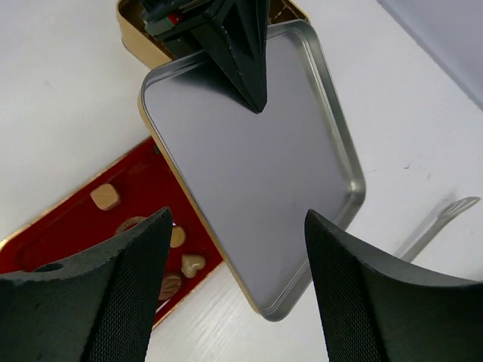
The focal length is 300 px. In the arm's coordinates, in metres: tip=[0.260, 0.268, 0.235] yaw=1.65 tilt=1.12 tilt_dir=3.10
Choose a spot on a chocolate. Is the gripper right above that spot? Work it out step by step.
Chocolate: pixel (193, 265)
Going straight down, the gripper lands at: (222, 224)
Gap right in the image ~ -0.007 m
Gap up in the image ~ -0.033 m
Image right, in the arm's axes = (cos(yaw), sin(yaw)) = (cos(1.65), sin(1.65)) = (-0.079, 0.997)
Image up, in the arm's axes = (-sin(yaw), cos(yaw)) = (-0.997, -0.079)
Move = gap right * image right + gap up * image up = -0.007 * (-0.079, 0.997) + (-0.033) * (-0.997, -0.079) = (0.033, -0.004) m
Goal = tip + move = (0.260, 0.268) + (0.033, -0.004) = (0.293, 0.264) m
Distance to move = sqrt(0.033**2 + (-0.004)**2) = 0.033 m
Lined up (within 0.02 m)? 0.033 >= 0.02, so no
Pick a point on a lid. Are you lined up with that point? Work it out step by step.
Lid: pixel (249, 165)
Going straight down, the gripper lands at: (222, 224)
Gap right in the image ~ 0.019 m
Gap up in the image ~ 0.043 m
Image right, in the arm's axes = (cos(yaw), sin(yaw)) = (cos(1.65), sin(1.65)) = (-0.079, 0.997)
Image up, in the arm's axes = (-sin(yaw), cos(yaw)) = (-0.997, -0.079)
Move = gap right * image right + gap up * image up = 0.019 * (-0.079, 0.997) + 0.043 * (-0.997, -0.079) = (-0.044, 0.016) m
Goal = tip + move = (0.260, 0.268) + (-0.044, 0.016) = (0.216, 0.284) m
Distance to move = sqrt((-0.044)**2 + 0.016**2) = 0.047 m
Lined up (within 0.02 m)? 0.047 >= 0.02, so no
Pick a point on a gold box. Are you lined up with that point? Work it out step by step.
Gold box: pixel (134, 28)
Going straight down, the gripper lands at: (222, 224)
Gap right in the image ~ -0.085 m
Gap up in the image ~ 0.220 m
Image right, in the arm's axes = (cos(yaw), sin(yaw)) = (cos(1.65), sin(1.65)) = (-0.079, 0.997)
Image up, in the arm's axes = (-sin(yaw), cos(yaw)) = (-0.997, -0.079)
Move = gap right * image right + gap up * image up = -0.085 * (-0.079, 0.997) + 0.220 * (-0.997, -0.079) = (-0.213, -0.102) m
Goal = tip + move = (0.260, 0.268) + (-0.213, -0.102) = (0.047, 0.166) m
Distance to move = sqrt((-0.213)**2 + (-0.102)**2) = 0.236 m
Lined up (within 0.02 m)? 0.236 >= 0.02, so no
